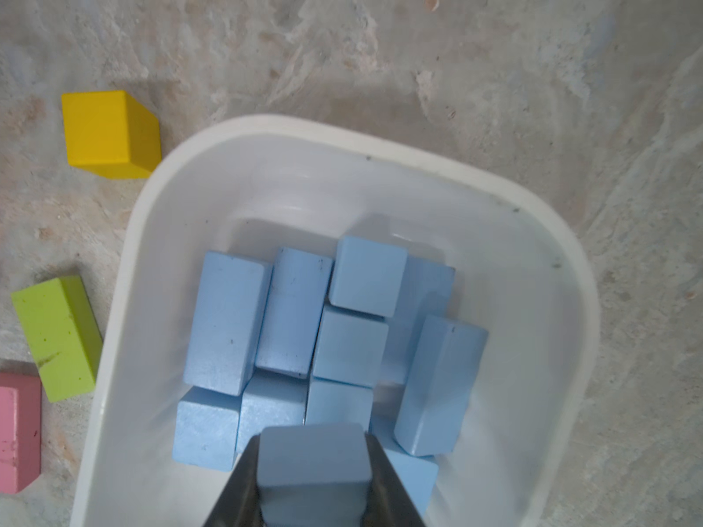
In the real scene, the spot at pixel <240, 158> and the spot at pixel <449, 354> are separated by 12.1 cm, point to point.
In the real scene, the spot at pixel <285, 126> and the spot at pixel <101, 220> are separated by 13.5 cm, point to point.
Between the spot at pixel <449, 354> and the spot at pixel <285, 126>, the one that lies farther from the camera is the spot at pixel <449, 354>.
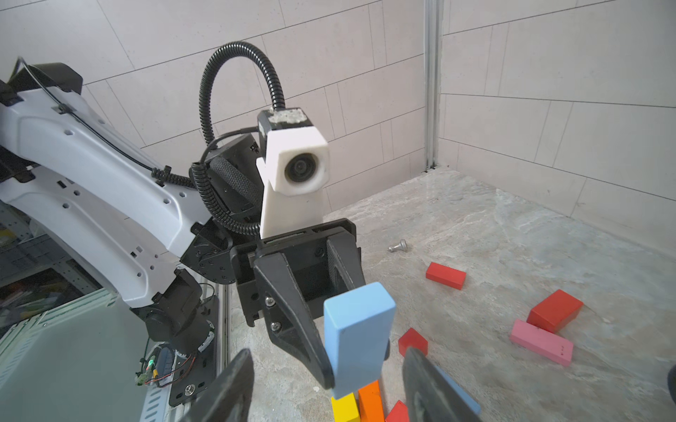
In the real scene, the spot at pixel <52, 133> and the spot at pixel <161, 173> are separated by 8.4 cm, point to point.
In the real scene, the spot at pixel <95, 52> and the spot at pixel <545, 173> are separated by 96.0 cm, point to point.
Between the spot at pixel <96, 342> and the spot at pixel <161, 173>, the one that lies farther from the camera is the spot at pixel <96, 342>.
